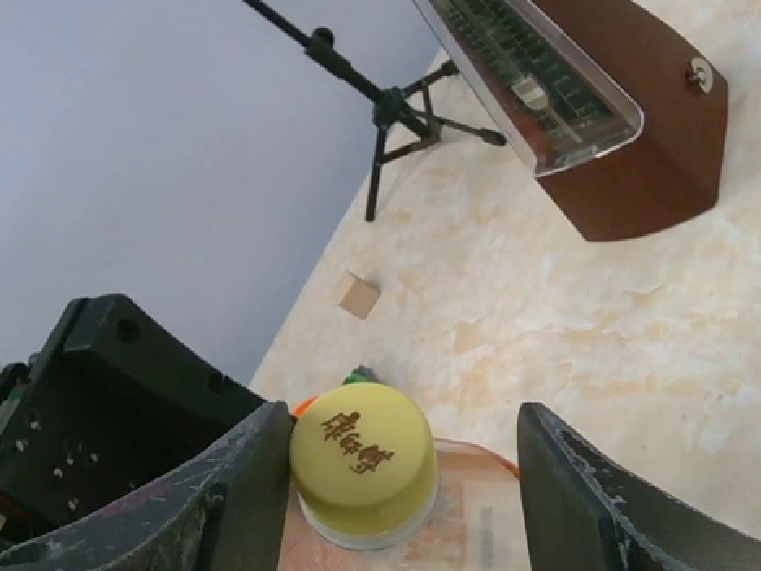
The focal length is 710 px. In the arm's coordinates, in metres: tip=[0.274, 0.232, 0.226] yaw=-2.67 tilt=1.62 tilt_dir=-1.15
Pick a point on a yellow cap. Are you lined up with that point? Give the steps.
Yellow cap: at (365, 462)
Going straight down, the gripper lands at: (406, 417)
Error right in the picture ≈ -0.004 m
Error up in the picture ≈ -0.012 m
Picture right, in the arm's axes = (cos(yaw), sin(yaw)) = (cos(-2.67), sin(-2.67)) = (-0.891, -0.454)
Picture up, in the arm's axes = (-sin(yaw), cos(yaw)) = (0.454, -0.891)
Move = error right × picture right + error up × picture up = -0.004 × (-0.891, -0.454) + (-0.012) × (0.454, -0.891) = (-0.002, 0.013) m
New position = tip + move = (0.274, 0.232) + (-0.002, 0.013) = (0.272, 0.245) m
Length of the move = √((-0.002)² + 0.013²) = 0.013 m
Lined up (within 0.02 m)? 0.013 < 0.02, so yes
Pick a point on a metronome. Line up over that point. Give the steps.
Metronome: at (599, 88)
Going straight down, the gripper lands at: (406, 417)
Error right in the picture ≈ 0.028 m
Error up in the picture ≈ 0.248 m
Picture right, in the arm's axes = (cos(yaw), sin(yaw)) = (cos(-2.67), sin(-2.67)) = (-0.891, -0.454)
Picture up, in the arm's axes = (-sin(yaw), cos(yaw)) = (0.454, -0.891)
Move = error right × picture right + error up × picture up = 0.028 × (-0.891, -0.454) + 0.248 × (0.454, -0.891) = (0.088, -0.234) m
New position = tip + move = (0.274, 0.232) + (0.088, -0.234) = (0.362, -0.002) m
Length of the move = √(0.088² + (-0.234)²) = 0.250 m
Already lined up (within 0.02 m)? 0.250 ≥ 0.02, so no
